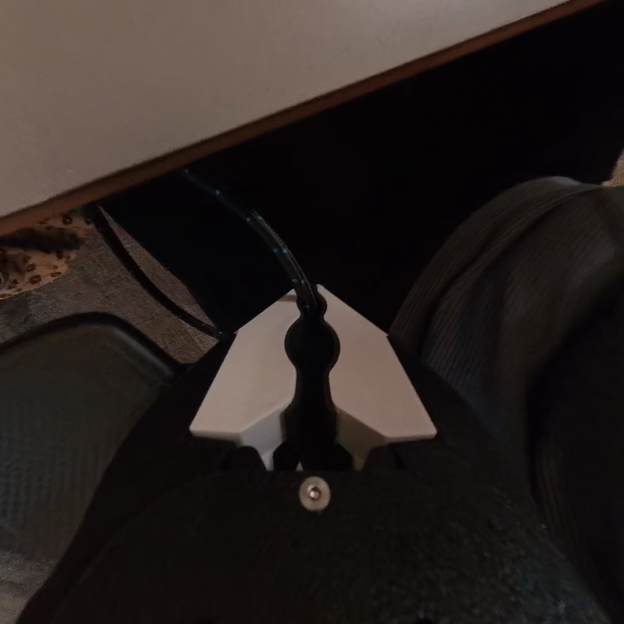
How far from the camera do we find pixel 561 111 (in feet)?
0.717

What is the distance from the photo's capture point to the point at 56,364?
90 mm

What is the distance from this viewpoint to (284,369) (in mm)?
82

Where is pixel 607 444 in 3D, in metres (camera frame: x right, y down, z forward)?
(0.129, 0.058, 0.114)

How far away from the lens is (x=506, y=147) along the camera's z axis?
0.219 m

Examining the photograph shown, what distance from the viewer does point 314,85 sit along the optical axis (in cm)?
6.0

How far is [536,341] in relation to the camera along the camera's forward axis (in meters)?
0.148

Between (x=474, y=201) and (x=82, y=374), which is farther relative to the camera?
(x=474, y=201)

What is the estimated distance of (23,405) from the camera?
3.51 inches

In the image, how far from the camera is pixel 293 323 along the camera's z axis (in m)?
0.101

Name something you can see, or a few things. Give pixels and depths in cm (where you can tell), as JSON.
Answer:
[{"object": "white table", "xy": [169, 84], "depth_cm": 5.1}, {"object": "black braided HDMI cable", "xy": [270, 236]}]

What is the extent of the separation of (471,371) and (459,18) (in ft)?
0.519

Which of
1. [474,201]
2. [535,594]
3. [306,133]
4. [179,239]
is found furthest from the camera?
[474,201]

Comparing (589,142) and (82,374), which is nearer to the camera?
(82,374)

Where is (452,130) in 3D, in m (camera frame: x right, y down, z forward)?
(0.107, -0.139, 0.200)

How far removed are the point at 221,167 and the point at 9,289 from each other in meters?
0.391

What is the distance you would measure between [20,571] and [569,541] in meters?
0.230

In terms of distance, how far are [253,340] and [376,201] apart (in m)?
0.162
